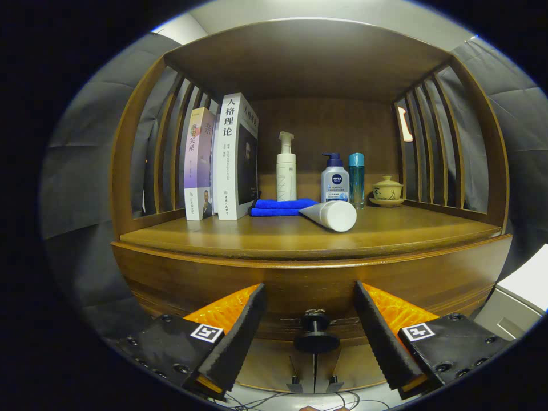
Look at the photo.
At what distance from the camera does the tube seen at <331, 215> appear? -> The camera is 19.4 centimeters from the tube seen at <331, 215>.
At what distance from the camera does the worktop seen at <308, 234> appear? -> The camera is 19.5 centimeters from the worktop seen at <308, 234>.
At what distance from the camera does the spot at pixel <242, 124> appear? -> The camera is 31.8 centimeters from the spot at pixel <242, 124>.
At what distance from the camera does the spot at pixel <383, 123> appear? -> The camera is 42.9 centimeters from the spot at pixel <383, 123>.
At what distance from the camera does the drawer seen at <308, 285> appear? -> The camera is 13.3 centimeters from the drawer seen at <308, 285>.
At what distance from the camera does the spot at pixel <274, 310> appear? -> The camera is 14.0 centimeters from the spot at pixel <274, 310>.
